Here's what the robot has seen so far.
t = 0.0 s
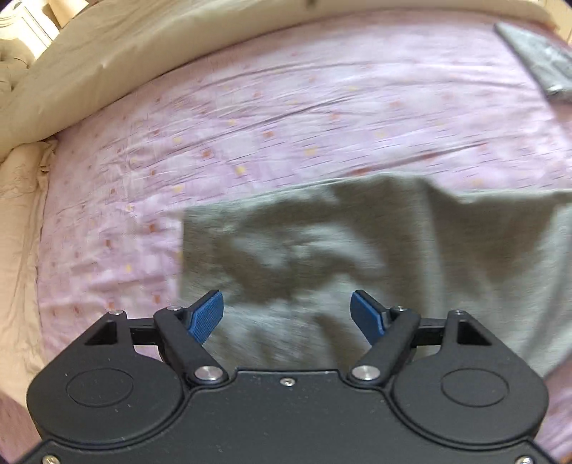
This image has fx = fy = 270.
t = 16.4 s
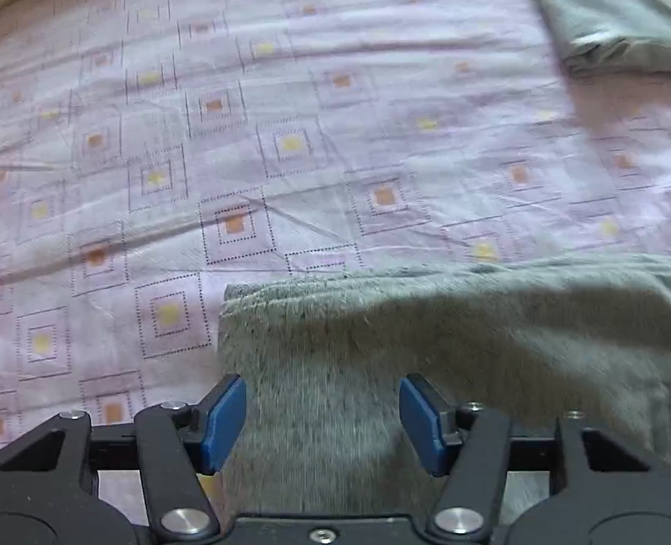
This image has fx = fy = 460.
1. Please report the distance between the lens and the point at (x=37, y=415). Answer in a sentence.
I'd say 20 cm.
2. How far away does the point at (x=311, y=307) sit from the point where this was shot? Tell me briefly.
18 cm or so.
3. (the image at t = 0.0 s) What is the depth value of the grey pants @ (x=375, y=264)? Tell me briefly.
Roughly 20 cm.
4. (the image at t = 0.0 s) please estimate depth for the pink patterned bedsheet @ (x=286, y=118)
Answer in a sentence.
It's 29 cm away.
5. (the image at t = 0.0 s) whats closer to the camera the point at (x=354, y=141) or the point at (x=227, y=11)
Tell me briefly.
Going with the point at (x=354, y=141).
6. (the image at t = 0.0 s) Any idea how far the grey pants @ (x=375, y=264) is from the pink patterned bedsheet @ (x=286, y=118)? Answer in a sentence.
The distance is about 20 cm.
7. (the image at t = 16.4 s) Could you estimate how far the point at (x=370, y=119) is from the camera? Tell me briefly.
Depth: 26 cm.
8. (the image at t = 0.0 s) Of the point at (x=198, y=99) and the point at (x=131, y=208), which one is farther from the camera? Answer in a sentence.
The point at (x=198, y=99) is the farther one.
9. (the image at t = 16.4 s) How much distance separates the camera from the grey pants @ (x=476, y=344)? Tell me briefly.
17 cm or so.
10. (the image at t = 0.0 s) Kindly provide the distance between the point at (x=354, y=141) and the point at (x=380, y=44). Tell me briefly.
Looks like 22 cm.
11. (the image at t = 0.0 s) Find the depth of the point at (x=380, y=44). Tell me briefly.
Somewhere near 32 cm.
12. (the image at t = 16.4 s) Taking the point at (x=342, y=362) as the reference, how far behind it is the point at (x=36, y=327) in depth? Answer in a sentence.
Depth difference is 4 cm.
